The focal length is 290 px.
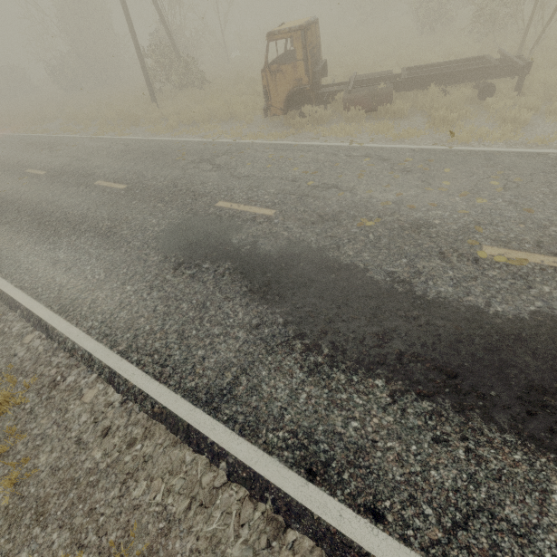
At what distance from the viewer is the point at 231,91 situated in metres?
15.8

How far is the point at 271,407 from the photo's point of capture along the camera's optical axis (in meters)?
3.06

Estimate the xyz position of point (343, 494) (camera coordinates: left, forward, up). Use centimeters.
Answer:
(-55, 242, -184)

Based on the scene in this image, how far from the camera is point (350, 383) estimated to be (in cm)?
304

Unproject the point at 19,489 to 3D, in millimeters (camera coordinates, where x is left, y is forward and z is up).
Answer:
(2791, 3132, -2279)

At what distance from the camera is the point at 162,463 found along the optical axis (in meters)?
3.02

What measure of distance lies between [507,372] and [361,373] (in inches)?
54.3

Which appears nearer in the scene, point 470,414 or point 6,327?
point 470,414

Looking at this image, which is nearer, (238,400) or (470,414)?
(470,414)

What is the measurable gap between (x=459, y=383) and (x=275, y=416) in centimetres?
186

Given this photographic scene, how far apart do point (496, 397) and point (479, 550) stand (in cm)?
121

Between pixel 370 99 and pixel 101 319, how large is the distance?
9.53 m

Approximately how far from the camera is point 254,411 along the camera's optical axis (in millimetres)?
3061

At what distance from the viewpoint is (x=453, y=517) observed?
85.7 inches

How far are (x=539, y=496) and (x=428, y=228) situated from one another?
11.1 feet

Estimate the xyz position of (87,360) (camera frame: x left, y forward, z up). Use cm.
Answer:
(271, 413, -117)

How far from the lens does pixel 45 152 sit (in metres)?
12.9

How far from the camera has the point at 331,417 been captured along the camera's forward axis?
285 cm

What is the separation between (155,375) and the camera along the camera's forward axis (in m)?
3.65

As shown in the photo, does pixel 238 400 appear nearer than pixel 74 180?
Yes

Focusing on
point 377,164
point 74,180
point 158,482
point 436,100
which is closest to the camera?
point 158,482

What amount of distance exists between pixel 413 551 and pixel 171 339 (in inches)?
131

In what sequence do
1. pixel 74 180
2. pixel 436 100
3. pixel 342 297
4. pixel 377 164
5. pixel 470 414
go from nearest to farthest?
pixel 470 414, pixel 342 297, pixel 377 164, pixel 436 100, pixel 74 180
